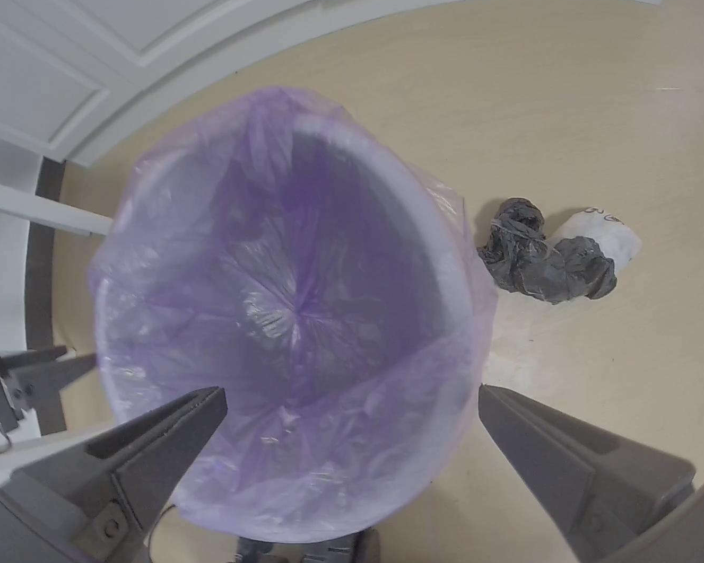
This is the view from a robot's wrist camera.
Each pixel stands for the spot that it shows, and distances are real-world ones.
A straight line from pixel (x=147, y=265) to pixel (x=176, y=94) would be 21.4 inches long.
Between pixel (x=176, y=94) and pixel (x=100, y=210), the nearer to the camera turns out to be pixel (x=176, y=94).
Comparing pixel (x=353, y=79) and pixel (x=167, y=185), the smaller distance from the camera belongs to pixel (x=167, y=185).
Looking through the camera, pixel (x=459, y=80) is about 13.2 inches away.
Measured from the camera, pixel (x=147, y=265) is 6.3 inches away.
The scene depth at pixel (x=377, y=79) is 14.4 inches.
